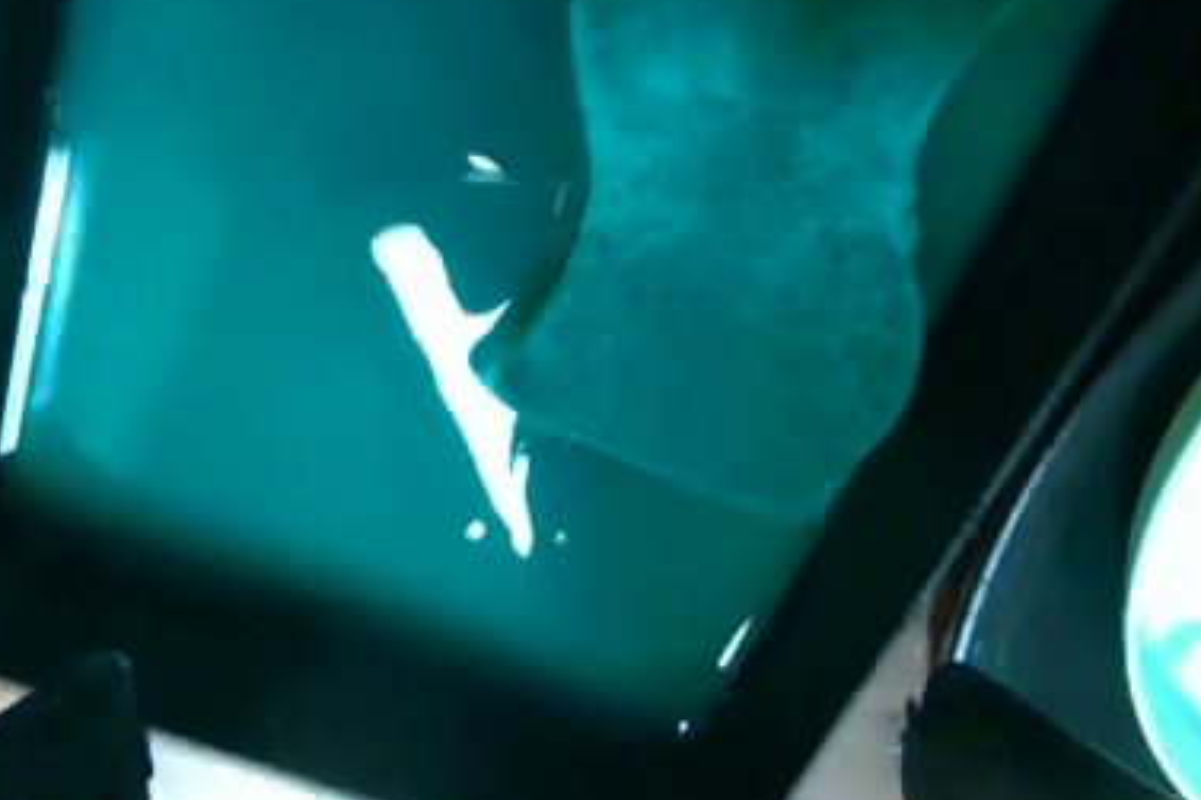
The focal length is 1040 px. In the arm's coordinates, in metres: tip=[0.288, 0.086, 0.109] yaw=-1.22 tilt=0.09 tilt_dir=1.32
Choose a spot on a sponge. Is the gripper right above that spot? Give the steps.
Sponge: at (759, 192)
Going straight down, the gripper lands at: (561, 325)
Error right in the image ≈ 0.032 m
Error up in the image ≈ 0.026 m
Image right, in the arm's axes = (cos(yaw), sin(yaw)) = (cos(-1.22), sin(-1.22)) = (0.344, -0.939)
Image up, in the arm's axes = (-sin(yaw), cos(yaw)) = (0.939, 0.344)
Move = error right × image right + error up × image up = 0.032 × (0.344, -0.939) + 0.026 × (0.939, 0.344) = (0.035, -0.021) m
Goal = tip + move = (0.288, 0.086) + (0.035, -0.021) = (0.323, 0.065) m
Length of the move = √(0.035² + (-0.021)²) = 0.041 m
Lined up (within 0.02 m)? 0.041 ≥ 0.02, so no
